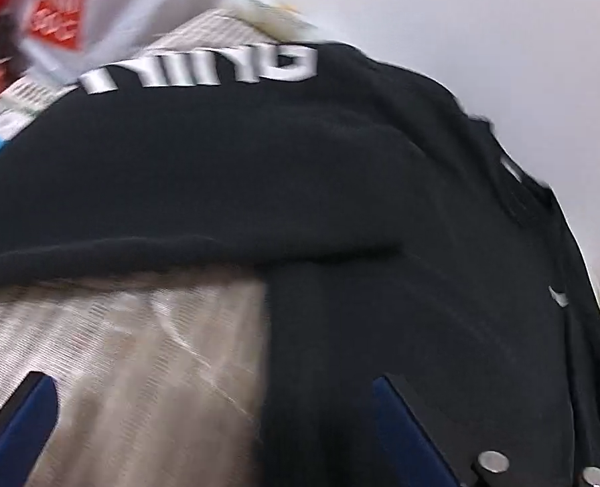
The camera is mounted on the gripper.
Operator: How far off is point (x=79, y=251) from whoever took this picture?
(A) 265 mm
(B) 138 mm
Robot: (B)
Operator: How far off is point (x=467, y=393) from whoever took this picture?
(A) 114 mm
(B) 236 mm
Robot: (B)
Operator: How far off is point (x=255, y=190) from whoever took this picture?
(A) 414 mm
(B) 227 mm
Robot: (B)
Operator: How far off is point (x=121, y=447) from whoever took this picture?
(A) 38 mm
(B) 65 mm
(C) 189 mm
(D) 111 mm
Robot: (D)
Operator: How far off is point (x=158, y=133) from whoever took this picture?
(A) 102 mm
(B) 218 mm
Robot: (B)
